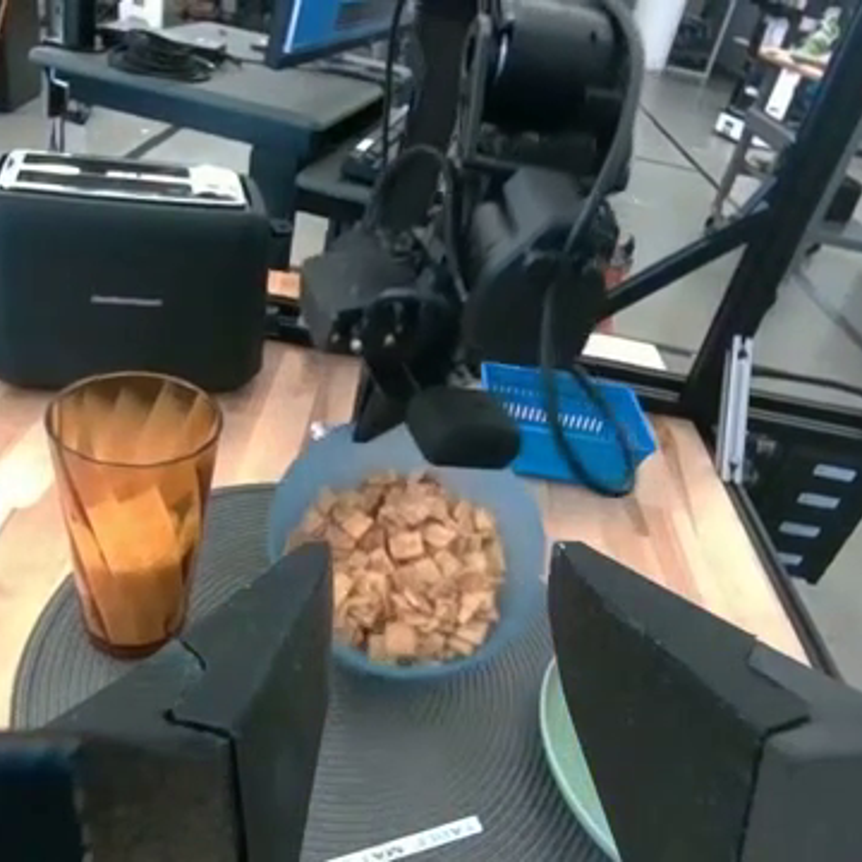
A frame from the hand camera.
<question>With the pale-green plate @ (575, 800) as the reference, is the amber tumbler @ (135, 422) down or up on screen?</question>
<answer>up</answer>
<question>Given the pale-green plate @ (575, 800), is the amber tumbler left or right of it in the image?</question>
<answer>left</answer>
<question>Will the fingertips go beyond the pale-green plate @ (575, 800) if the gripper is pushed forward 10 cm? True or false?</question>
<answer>false</answer>
